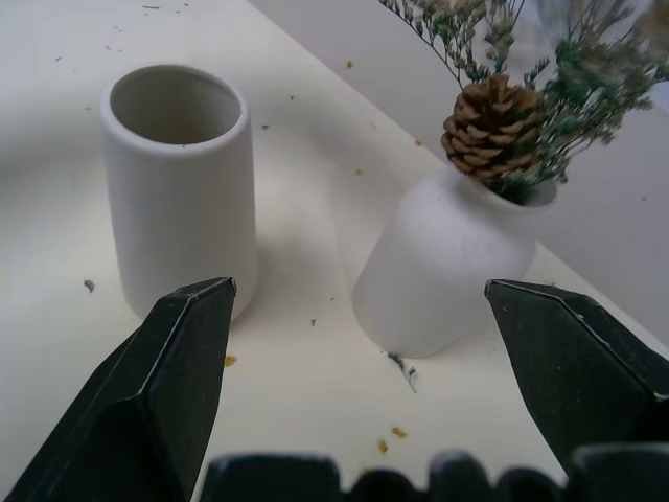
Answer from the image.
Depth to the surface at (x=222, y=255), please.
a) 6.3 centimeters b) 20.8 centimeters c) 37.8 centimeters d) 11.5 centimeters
b
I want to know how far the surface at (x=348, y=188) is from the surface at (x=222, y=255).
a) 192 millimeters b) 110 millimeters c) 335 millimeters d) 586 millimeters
a
